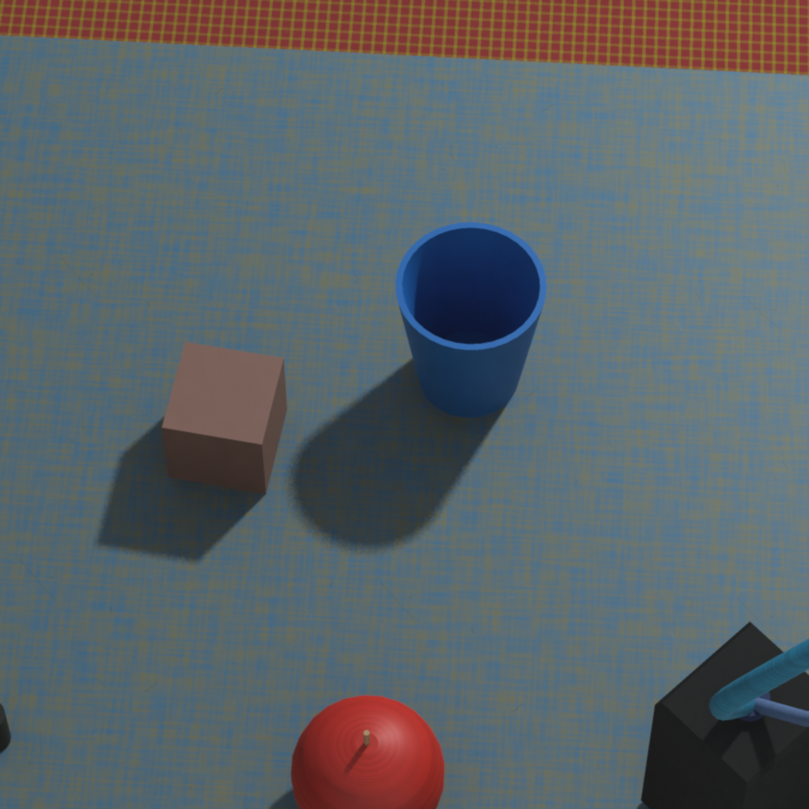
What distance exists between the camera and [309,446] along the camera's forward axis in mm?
1494

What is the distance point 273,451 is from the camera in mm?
1481

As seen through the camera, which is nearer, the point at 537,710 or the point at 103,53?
the point at 537,710

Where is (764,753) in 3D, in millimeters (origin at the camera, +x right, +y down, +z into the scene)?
(144, 140, 1306)

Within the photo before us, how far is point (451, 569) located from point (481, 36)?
130.9 centimetres

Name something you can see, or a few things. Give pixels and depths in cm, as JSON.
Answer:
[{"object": "block", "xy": [225, 417], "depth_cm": 144.9}]

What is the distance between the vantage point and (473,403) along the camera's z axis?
1.486m

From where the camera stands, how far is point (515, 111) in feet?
5.212

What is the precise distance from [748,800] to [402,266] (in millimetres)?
296

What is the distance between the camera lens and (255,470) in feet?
4.804

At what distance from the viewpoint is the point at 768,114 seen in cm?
158.7

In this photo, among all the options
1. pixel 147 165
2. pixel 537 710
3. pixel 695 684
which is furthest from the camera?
pixel 147 165

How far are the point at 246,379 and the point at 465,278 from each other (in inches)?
4.46

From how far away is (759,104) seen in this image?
5.216 feet

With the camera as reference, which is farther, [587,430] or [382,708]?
[587,430]

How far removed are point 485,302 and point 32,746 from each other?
0.955 ft

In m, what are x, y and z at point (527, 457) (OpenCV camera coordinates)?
(0.056, 0.024, 1.491)

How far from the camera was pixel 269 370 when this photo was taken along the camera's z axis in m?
1.462
